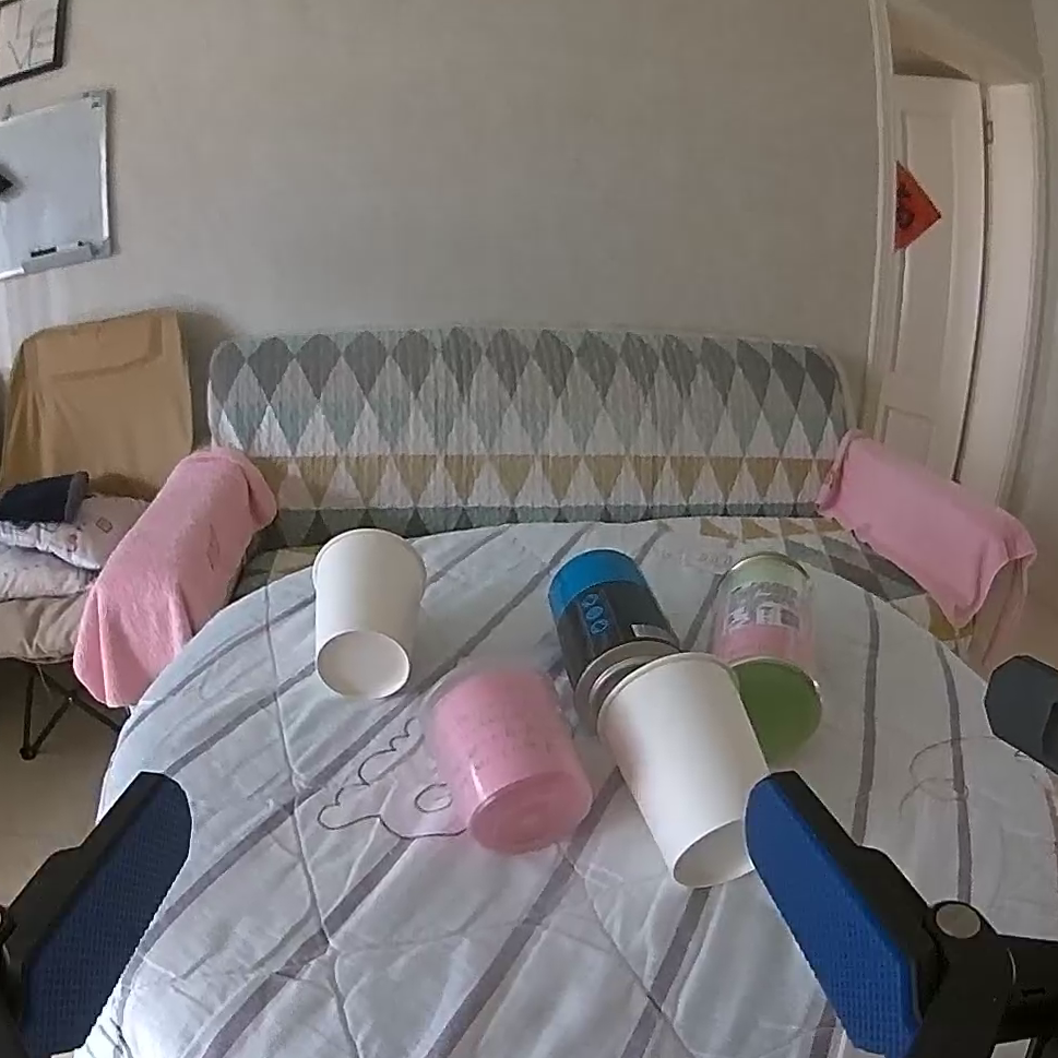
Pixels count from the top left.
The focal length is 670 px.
Question: Moving leftward in the image from the white paper cup at 675,724, is the gripper heading toward or away from the pink cup at 511,769?
a: toward b: away from
Answer: a

Question: If the pink cup at 511,769 tows the white paper cup at 675,724 behind it, which way is the pair heading in the image, right or left?
a: right b: left
Answer: b

